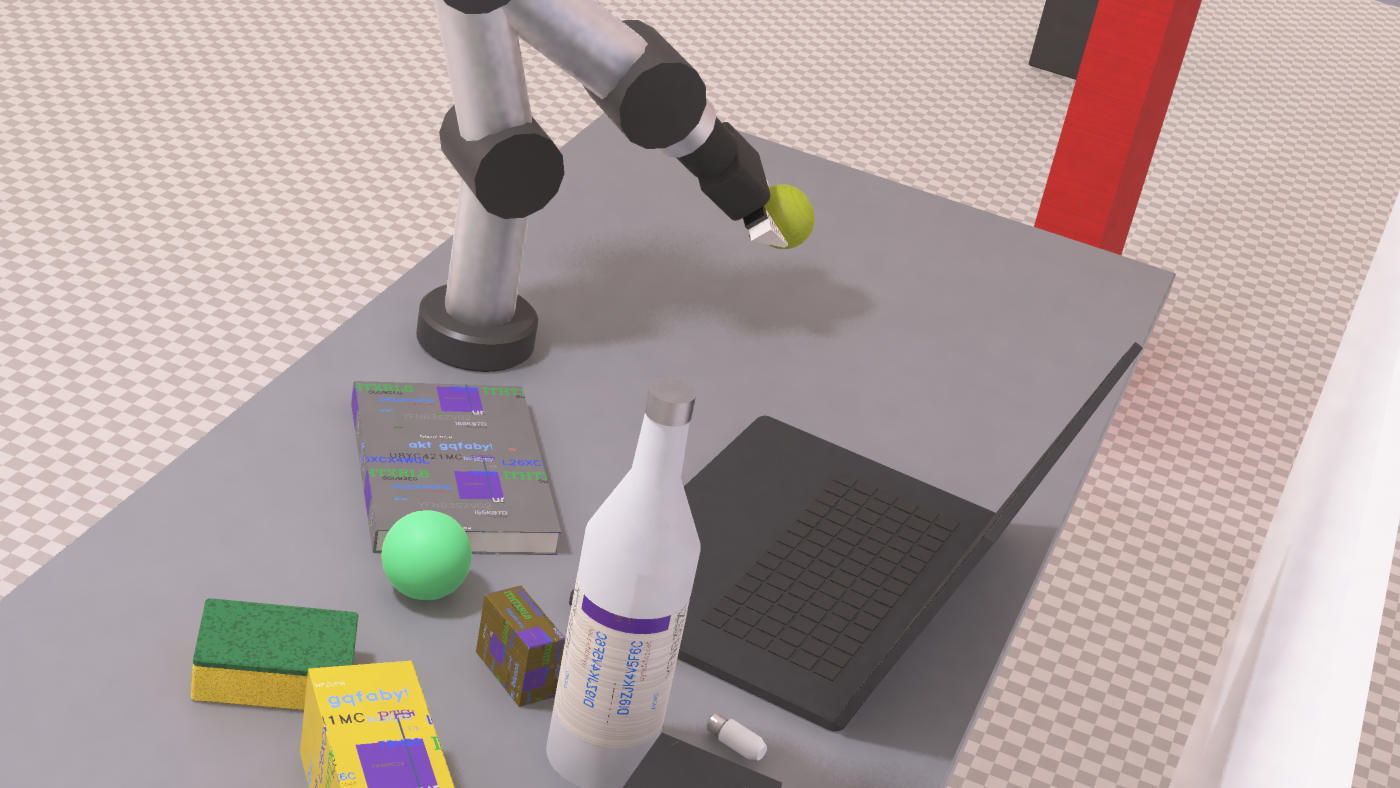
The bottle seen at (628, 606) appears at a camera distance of 1.35 m.
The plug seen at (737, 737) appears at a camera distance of 1.48 m.
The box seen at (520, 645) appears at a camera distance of 1.48 m.
